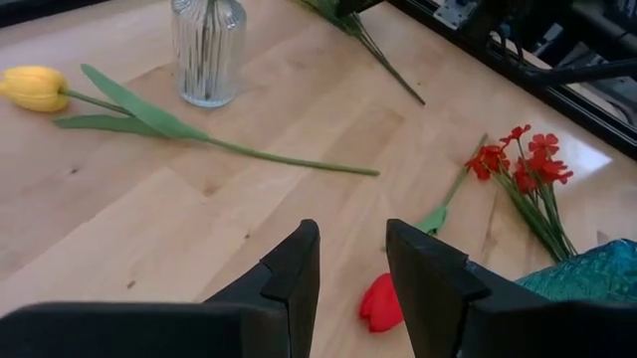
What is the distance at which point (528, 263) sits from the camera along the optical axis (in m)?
0.341

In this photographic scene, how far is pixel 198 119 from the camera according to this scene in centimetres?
30.8

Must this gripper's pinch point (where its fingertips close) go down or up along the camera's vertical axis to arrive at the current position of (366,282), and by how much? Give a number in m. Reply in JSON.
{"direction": "down", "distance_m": 0.065}

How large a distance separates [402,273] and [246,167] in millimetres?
228

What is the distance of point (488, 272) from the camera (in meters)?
0.068

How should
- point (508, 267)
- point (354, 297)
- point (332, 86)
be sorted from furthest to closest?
point (332, 86) > point (508, 267) > point (354, 297)

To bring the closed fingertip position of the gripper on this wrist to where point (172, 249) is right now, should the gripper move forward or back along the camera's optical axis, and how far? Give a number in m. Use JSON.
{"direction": "forward", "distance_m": 0.125}

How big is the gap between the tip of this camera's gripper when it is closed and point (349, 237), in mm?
182

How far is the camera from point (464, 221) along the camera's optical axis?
1.133 feet

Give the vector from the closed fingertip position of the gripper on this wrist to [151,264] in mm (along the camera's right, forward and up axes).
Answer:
(-129, 115, -38)

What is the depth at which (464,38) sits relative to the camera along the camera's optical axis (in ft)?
1.918

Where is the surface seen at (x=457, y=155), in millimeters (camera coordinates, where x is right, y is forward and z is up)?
(172, 406, 33)

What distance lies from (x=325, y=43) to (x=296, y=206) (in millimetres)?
278

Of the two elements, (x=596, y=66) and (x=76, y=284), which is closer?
(x=76, y=284)

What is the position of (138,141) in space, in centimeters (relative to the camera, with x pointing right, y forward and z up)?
(-15.7, 27.5, 3.5)

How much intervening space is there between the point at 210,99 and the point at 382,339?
26.5 cm

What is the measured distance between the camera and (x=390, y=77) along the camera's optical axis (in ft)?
1.512

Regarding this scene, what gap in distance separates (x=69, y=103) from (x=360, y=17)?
440mm

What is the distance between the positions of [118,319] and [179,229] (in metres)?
0.226

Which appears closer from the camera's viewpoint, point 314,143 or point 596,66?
point 314,143

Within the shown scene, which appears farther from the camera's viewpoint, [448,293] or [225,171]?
[225,171]

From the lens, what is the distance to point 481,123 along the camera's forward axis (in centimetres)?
46.9

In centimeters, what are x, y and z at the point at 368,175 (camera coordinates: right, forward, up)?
(5.0, 33.9, 0.7)

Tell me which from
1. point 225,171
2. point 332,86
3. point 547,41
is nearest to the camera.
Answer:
point 225,171

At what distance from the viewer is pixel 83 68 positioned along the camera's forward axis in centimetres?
25.6

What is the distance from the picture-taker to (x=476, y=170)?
15.53 inches

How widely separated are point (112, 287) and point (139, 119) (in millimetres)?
136
